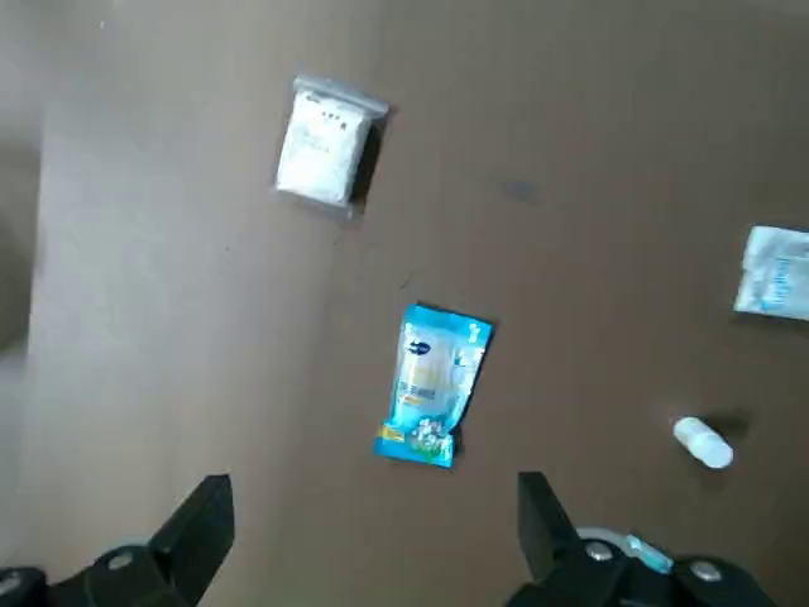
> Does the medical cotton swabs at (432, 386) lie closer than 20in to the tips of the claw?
yes
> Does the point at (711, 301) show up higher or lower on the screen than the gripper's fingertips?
higher
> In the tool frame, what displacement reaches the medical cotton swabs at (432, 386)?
1.4in right / 3.0in down / 14.7in forward
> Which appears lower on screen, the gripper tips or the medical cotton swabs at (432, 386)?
the gripper tips
